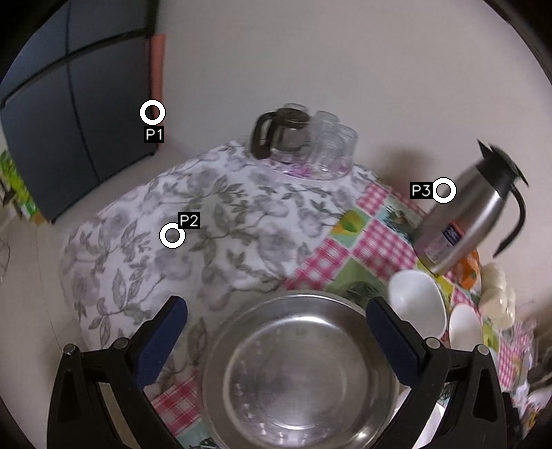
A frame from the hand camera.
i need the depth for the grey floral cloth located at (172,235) 304 millimetres
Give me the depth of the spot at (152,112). 967 millimetres
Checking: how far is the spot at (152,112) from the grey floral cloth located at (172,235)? 1166 millimetres
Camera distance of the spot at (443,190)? 411 millimetres
